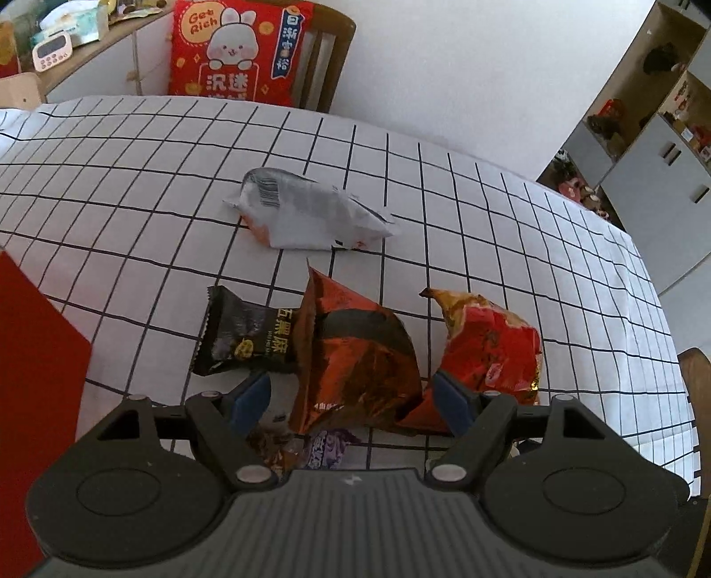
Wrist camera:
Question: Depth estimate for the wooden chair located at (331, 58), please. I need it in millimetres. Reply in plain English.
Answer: The camera is separated from the wooden chair located at (331, 58) by 713 millimetres.

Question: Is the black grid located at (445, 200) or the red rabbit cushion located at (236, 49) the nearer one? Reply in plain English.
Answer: Of the black grid located at (445, 200) and the red rabbit cushion located at (236, 49), the camera is closer to the black grid.

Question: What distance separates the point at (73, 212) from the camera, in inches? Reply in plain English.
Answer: The point at (73, 212) has a depth from the camera of 8.3 inches.

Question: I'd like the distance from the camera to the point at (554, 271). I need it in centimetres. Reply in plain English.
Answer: In this image, the depth of the point at (554, 271) is roughly 31.3 centimetres.

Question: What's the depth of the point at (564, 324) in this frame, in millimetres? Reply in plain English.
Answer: The distance between the lens and the point at (564, 324) is 278 millimetres.

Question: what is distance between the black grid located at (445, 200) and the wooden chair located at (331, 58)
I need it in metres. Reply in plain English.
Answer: Going straight from the black grid located at (445, 200) to the wooden chair located at (331, 58) covers 0.678 metres.

